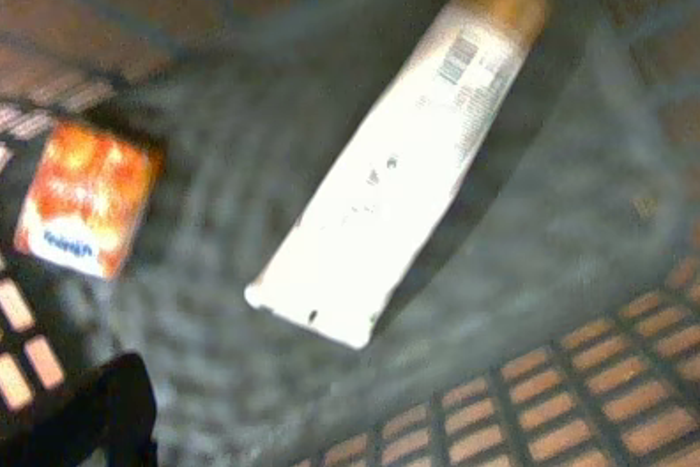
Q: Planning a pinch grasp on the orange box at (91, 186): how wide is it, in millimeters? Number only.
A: 58
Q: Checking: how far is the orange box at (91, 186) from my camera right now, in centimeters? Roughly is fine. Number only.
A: 30
